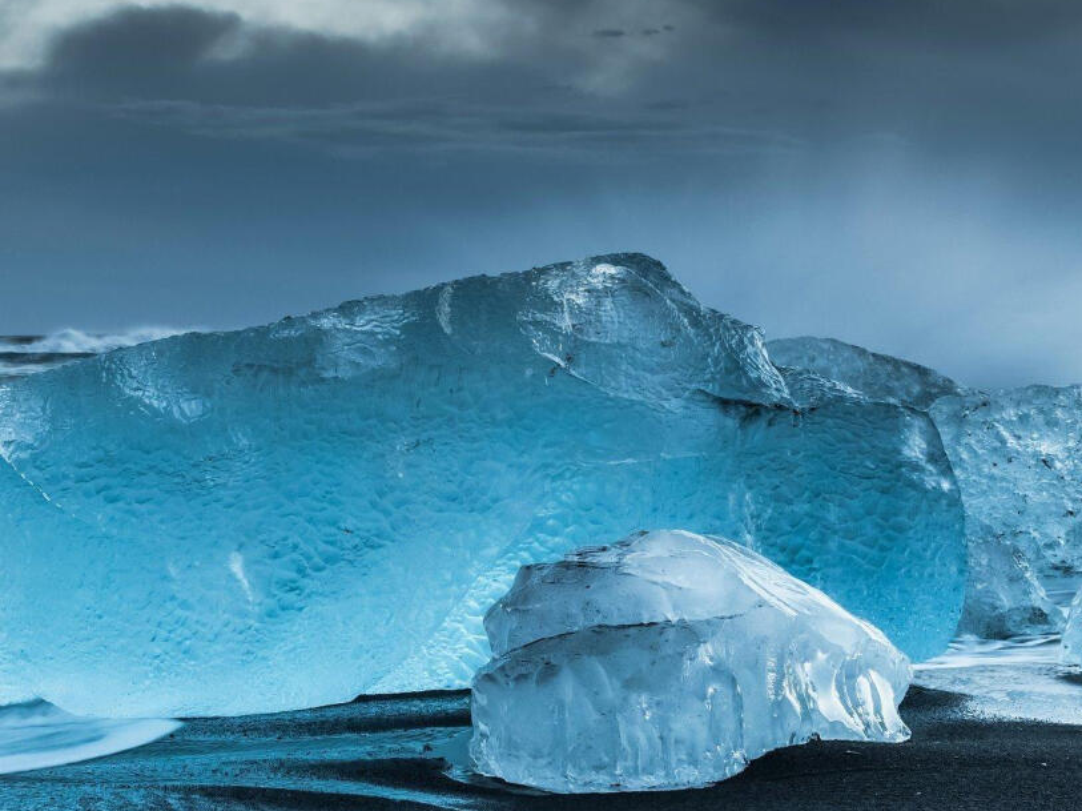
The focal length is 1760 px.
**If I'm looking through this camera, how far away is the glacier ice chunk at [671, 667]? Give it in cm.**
315.4 cm

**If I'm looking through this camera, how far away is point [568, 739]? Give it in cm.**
313.9 cm

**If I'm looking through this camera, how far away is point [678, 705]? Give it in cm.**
312.9 cm

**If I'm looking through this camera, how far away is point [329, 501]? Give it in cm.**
439.9 cm

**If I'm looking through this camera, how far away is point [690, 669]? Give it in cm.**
315.4 cm

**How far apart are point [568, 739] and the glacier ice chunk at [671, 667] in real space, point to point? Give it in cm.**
22.3 cm

